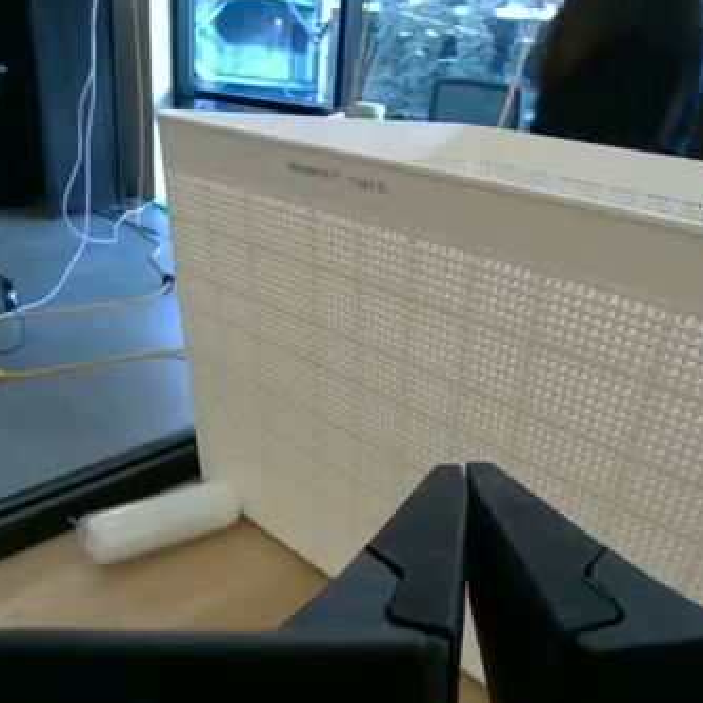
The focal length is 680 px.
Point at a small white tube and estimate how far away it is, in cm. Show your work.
Position in the image: (158, 520)
Endpoints: (82, 544), (235, 499)
Apparent size = √((235 - 82)² + (544 - 499)²) = 159 px
True size ≈ 7.8 cm
Depth = focal length × true size / apparent size = 680 × 7.8 / 159 = 33.4 cm
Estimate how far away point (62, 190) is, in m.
4.09
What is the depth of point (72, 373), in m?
2.39
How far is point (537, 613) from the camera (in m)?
0.07
